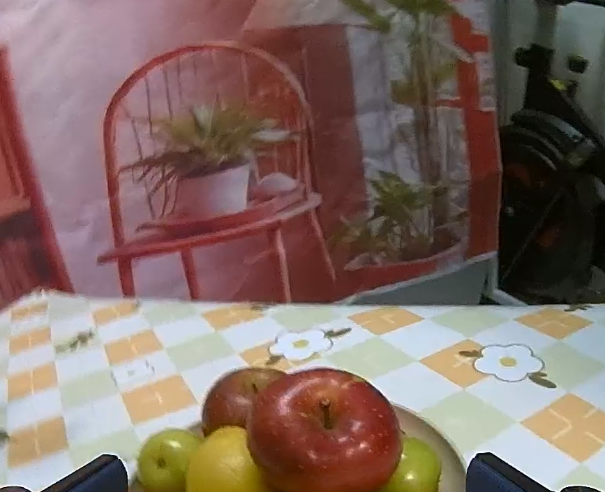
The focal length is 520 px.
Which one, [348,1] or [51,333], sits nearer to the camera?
[51,333]

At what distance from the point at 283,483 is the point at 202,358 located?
0.267 meters

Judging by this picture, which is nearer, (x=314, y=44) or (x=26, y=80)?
(x=26, y=80)

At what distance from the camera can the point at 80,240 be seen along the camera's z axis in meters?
0.899

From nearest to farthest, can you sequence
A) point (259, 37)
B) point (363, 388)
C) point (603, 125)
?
point (363, 388), point (259, 37), point (603, 125)

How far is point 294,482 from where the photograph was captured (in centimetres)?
19.7

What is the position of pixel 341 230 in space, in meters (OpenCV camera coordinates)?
(0.084, -0.033, 1.131)

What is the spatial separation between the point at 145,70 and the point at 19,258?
0.406 meters

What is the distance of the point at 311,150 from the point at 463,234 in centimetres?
46.9

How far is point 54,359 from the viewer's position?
0.492 m

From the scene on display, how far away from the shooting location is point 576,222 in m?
1.168

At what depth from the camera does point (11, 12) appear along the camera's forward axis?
74.3 cm

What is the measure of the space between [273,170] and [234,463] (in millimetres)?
839

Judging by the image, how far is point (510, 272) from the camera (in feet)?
4.566

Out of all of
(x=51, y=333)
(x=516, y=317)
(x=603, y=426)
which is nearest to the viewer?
(x=603, y=426)

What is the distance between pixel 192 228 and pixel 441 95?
635 millimetres

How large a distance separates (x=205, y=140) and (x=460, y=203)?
0.636m

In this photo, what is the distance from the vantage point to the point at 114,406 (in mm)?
396

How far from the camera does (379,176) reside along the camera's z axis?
1135mm

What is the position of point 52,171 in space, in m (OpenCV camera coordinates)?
(-0.439, -0.146, 0.847)

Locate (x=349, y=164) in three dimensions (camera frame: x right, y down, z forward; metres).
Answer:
(0.100, -0.174, 1.100)

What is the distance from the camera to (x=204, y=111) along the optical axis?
942 mm
